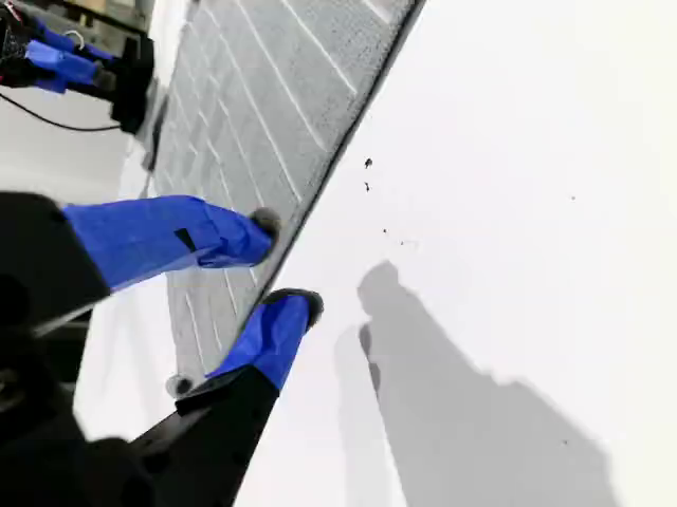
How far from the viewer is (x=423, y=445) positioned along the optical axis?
0.132 meters

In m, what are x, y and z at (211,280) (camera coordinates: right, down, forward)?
(-0.081, 0.017, 0.297)

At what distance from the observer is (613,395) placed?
0.309 feet

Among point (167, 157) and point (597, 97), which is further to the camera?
point (167, 157)

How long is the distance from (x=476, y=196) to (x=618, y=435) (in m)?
0.064

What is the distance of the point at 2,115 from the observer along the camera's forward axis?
109.2cm

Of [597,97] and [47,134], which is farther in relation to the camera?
[47,134]

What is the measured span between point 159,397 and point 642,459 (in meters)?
0.349

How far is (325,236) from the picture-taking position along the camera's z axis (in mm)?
190

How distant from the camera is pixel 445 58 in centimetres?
14.7

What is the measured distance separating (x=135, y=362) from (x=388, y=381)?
388 mm

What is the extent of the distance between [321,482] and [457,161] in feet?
0.392

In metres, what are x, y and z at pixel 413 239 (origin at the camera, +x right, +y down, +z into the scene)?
(0.022, -0.004, 0.147)

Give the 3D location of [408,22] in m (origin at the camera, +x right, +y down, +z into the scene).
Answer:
(0.023, -0.080, 0.167)

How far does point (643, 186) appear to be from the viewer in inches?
3.73

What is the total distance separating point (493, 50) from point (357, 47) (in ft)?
0.229

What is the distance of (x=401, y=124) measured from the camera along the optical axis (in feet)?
0.527

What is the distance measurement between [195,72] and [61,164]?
3.023ft

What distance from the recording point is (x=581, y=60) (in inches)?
4.31

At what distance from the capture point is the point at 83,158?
3.902ft

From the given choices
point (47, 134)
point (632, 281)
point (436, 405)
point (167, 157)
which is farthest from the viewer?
point (47, 134)

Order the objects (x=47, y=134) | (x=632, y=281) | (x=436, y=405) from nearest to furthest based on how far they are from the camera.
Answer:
(x=632, y=281), (x=436, y=405), (x=47, y=134)
